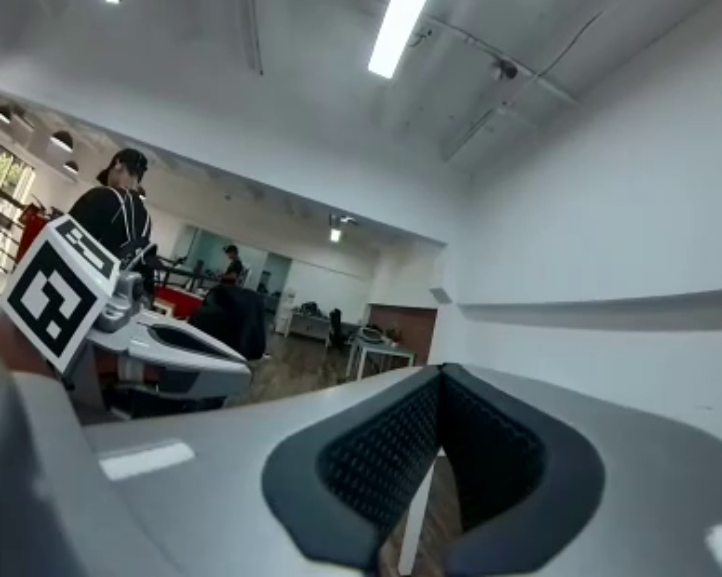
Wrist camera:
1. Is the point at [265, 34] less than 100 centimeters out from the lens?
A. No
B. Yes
A
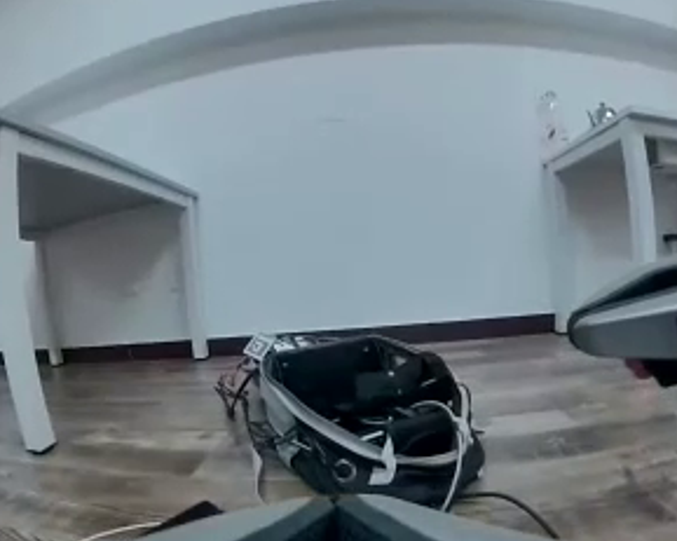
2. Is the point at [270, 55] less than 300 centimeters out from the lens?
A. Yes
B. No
A
